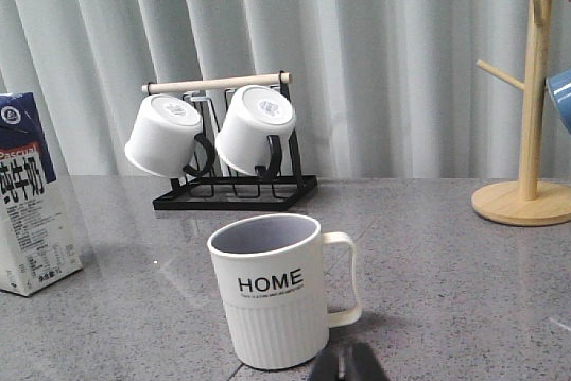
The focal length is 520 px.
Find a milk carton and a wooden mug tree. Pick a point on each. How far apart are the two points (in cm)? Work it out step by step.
Milk carton: at (37, 252), depth ≈ 56.1 cm
Wooden mug tree: at (523, 202), depth ≈ 62.9 cm
Offset in the image plane ≈ 54.6 cm
Depth offset = 62.9 - 56.1 = 6.8 cm
Straight-line distance = √(offset in the image plane² + depth offset²) = √(54.6² + 6.8²) = 55.0 cm
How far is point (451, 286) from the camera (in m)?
0.485
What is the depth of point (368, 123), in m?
0.848
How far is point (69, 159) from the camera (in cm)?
112.3
